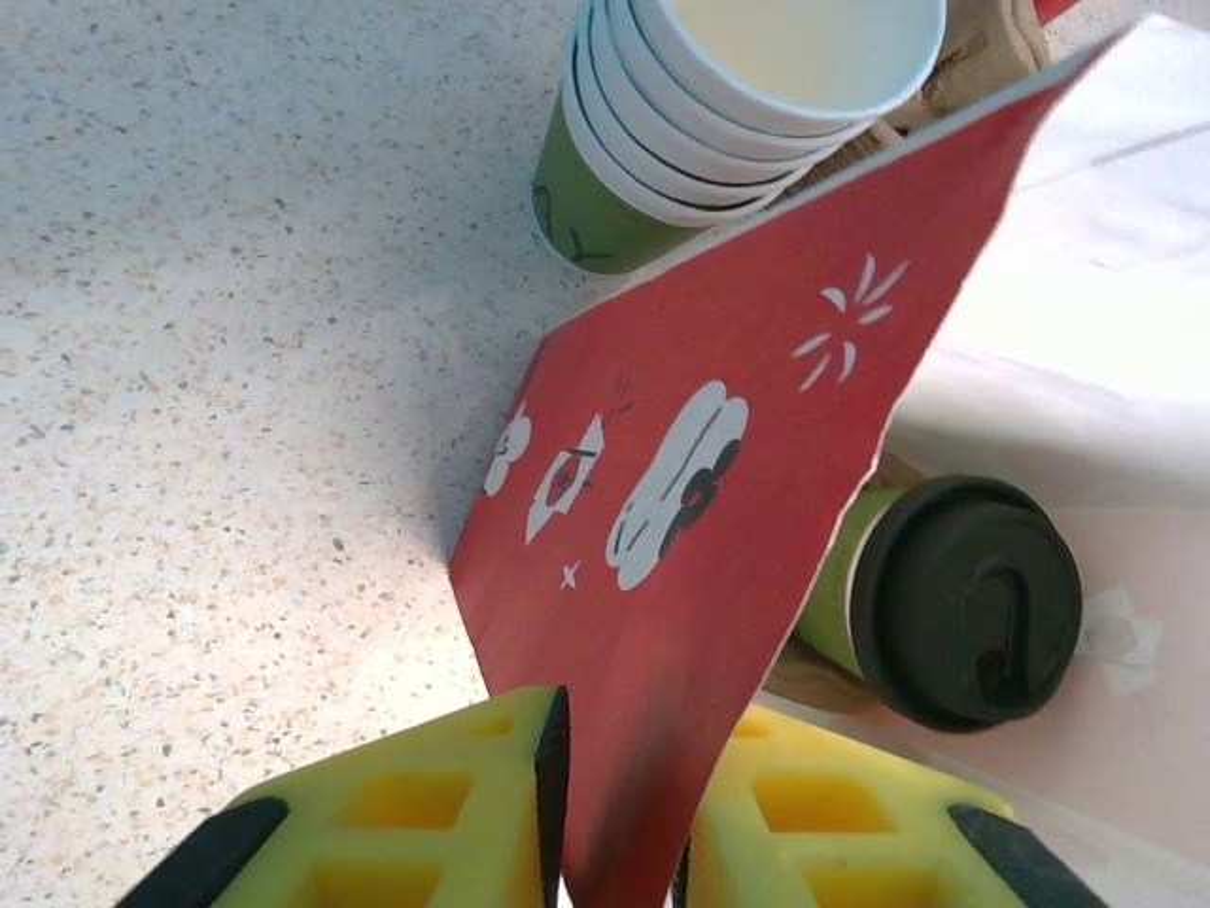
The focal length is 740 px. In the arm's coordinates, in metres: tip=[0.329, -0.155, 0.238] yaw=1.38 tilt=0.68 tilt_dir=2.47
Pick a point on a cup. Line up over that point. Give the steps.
Cup: at (813, 67)
Where the gripper would land: (614, 723)
Error right in the image ≈ 0.071 m
Error up in the image ≈ 0.140 m
Image right, in the arm's axes = (cos(yaw), sin(yaw)) = (cos(1.38), sin(1.38)) = (0.190, 0.982)
Image up, in the arm's axes = (-sin(yaw), cos(yaw)) = (-0.982, 0.190)
Move = error right × image right + error up × image up = 0.071 × (0.190, 0.982) + 0.140 × (-0.982, 0.190) = (-0.124, 0.096) m
Target = tip + move = (0.329, -0.155) + (-0.124, 0.096) = (0.205, -0.059) m
Length of the move = √((-0.124)² + 0.096²) = 0.157 m
Lined up already (within 0.02 m)? 0.157 ≥ 0.02, so no
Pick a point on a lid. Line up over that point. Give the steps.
Lid: at (968, 604)
Where the gripper would land: (614, 723)
Error right in the image ≈ 0.160 m
Error up in the image ≈ 0.003 m
Image right, in the arm's axes = (cos(yaw), sin(yaw)) = (cos(1.38), sin(1.38)) = (0.190, 0.982)
Image up, in the arm's axes = (-sin(yaw), cos(yaw)) = (-0.982, 0.190)
Move = error right × image right + error up × image up = 0.160 × (0.190, 0.982) + 0.003 × (-0.982, 0.190) = (0.027, 0.158) m
Target = tip + move = (0.329, -0.155) + (0.027, 0.158) = (0.356, 0.003) m
Length of the move = √(0.027² + 0.158²) = 0.160 m
Lined up already (within 0.02 m)? 0.160 ≥ 0.02, so no
